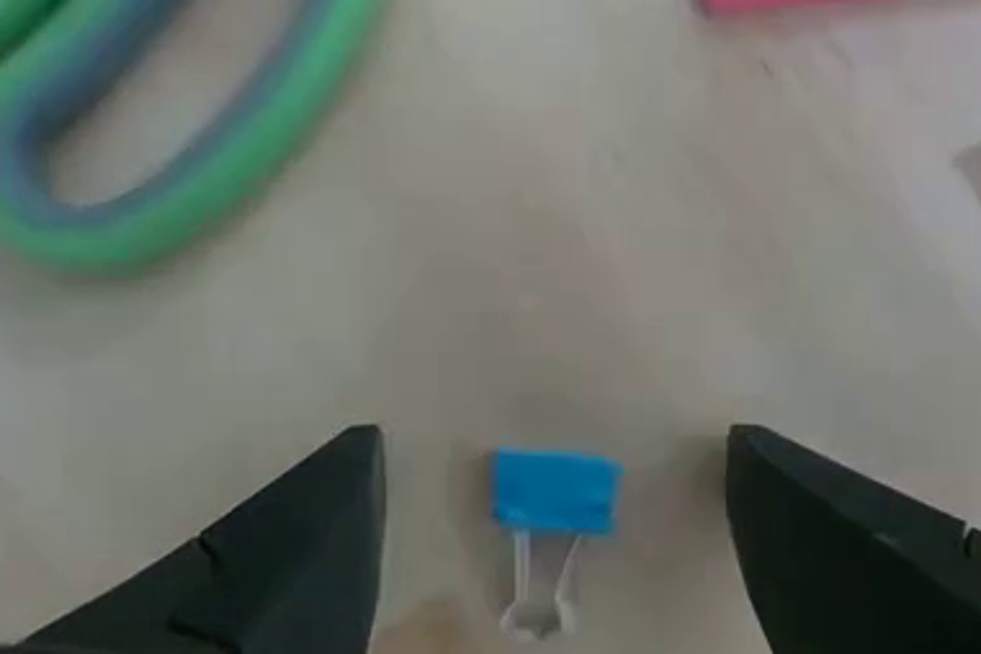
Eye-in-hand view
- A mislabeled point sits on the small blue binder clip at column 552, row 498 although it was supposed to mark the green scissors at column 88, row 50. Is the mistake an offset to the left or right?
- right
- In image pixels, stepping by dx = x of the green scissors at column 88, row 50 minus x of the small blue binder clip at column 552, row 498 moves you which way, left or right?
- left
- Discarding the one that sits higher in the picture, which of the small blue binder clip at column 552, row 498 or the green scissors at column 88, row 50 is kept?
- the small blue binder clip
